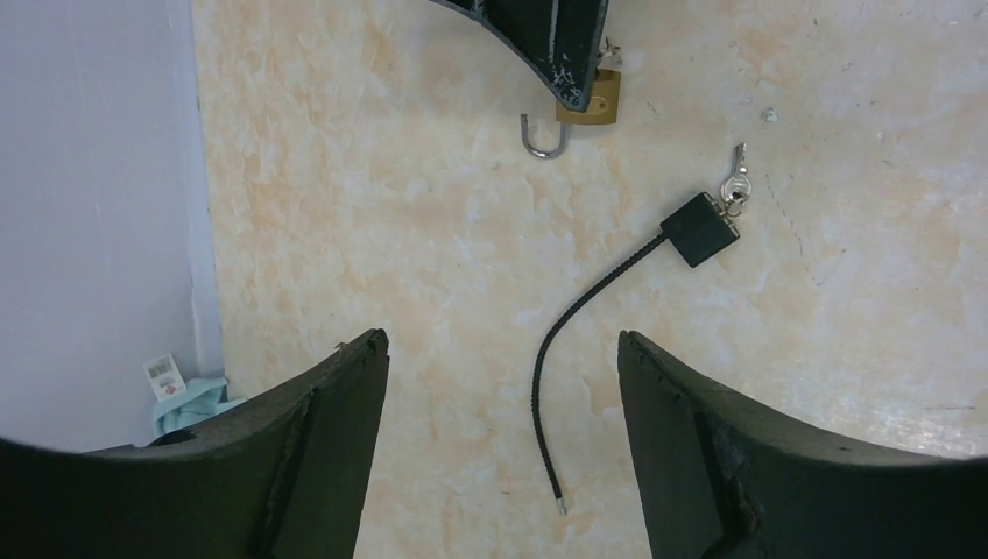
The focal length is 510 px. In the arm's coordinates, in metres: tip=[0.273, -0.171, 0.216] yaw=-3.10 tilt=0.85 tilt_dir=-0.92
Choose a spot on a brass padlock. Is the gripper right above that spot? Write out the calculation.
Brass padlock: pixel (601, 110)
Going straight down, the gripper lands at: (678, 256)
Gap right in the image: about -0.045 m
Gap up in the image: about 0.089 m
Image right, in the arm's axes = (cos(yaw), sin(yaw)) = (cos(-3.10), sin(-3.10)) = (-0.999, -0.042)
Image up, in the arm's axes = (-sin(yaw), cos(yaw)) = (0.042, -0.999)
Move = gap right * image right + gap up * image up = -0.045 * (-0.999, -0.042) + 0.089 * (0.042, -0.999) = (0.049, -0.087) m
Goal = tip + move = (0.273, -0.171) + (0.049, -0.087) = (0.322, -0.258) m
Length of the move = sqrt(0.049^2 + (-0.087)^2) = 0.100 m
Lined up (within 0.02 m)? 0.100 >= 0.02, so no
